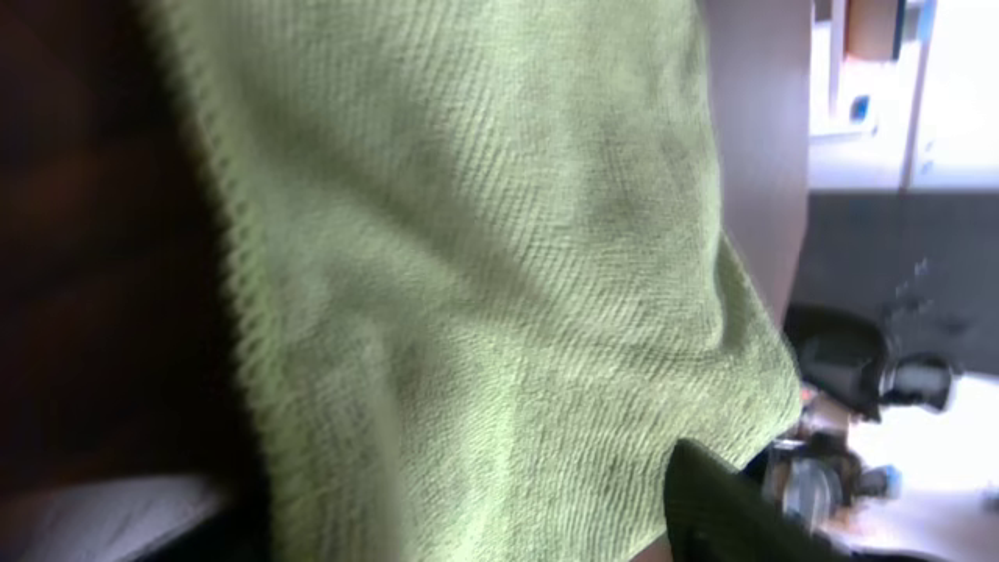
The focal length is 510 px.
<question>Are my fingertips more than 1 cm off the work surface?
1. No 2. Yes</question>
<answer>2</answer>
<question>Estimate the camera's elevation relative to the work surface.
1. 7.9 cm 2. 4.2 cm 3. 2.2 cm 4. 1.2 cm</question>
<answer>1</answer>
